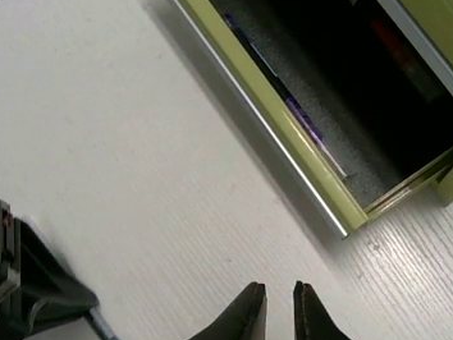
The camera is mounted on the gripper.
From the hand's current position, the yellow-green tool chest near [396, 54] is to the right.
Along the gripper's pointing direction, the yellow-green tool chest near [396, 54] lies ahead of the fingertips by twenty-two centimetres.
